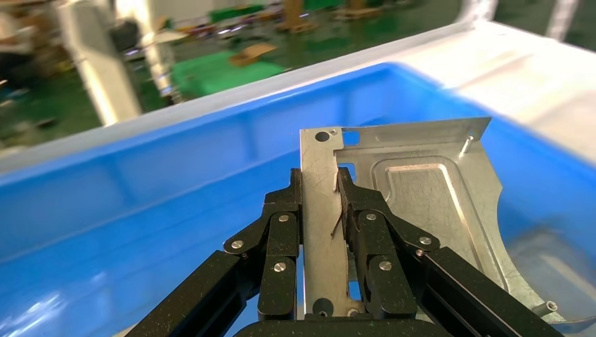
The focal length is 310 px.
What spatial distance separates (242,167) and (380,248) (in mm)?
229

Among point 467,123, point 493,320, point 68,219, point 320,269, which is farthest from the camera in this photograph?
point 68,219

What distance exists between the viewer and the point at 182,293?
8.6 cm

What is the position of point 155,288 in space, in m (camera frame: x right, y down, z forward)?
(-0.105, 0.086, 0.224)

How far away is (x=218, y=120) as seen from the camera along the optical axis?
0.890ft

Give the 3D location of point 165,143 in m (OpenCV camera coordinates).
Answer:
(-0.112, -0.024, 0.256)

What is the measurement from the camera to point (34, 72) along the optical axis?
2421mm

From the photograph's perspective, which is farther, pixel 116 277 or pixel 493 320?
pixel 116 277

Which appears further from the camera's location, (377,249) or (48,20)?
(48,20)

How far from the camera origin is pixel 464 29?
68.5 cm

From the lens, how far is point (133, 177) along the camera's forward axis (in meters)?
0.26

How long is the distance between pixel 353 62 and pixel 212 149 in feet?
1.16

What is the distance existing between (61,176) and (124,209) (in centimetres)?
5.7

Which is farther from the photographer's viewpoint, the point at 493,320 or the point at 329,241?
the point at 329,241

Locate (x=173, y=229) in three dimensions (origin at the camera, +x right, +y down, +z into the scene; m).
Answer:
(-0.107, 0.049, 0.262)

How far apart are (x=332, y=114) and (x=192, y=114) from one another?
0.523 ft

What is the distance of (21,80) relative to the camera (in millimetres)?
2392

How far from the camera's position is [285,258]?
9.9cm

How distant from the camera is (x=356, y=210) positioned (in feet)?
0.41

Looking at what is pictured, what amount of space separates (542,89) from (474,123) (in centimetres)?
43.0

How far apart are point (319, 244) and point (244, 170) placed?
0.19 meters

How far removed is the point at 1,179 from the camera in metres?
0.21

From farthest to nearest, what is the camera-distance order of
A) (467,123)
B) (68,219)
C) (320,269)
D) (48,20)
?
(48,20) → (68,219) → (467,123) → (320,269)
